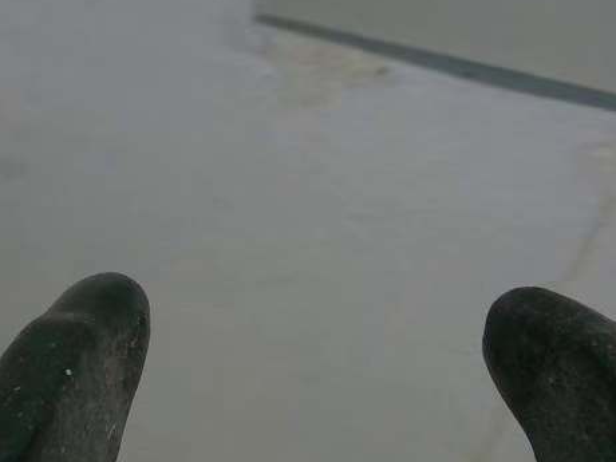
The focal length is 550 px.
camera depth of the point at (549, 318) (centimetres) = 9
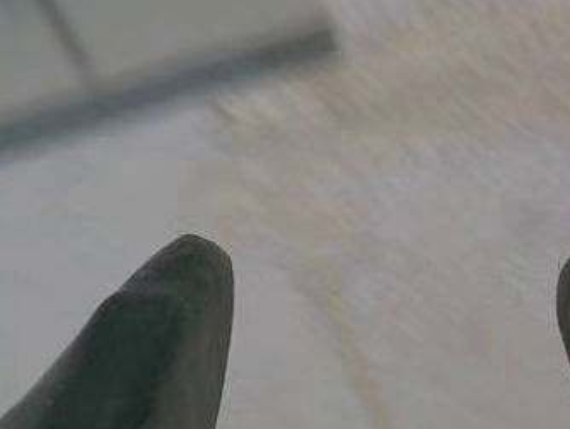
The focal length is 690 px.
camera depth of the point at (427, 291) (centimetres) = 18
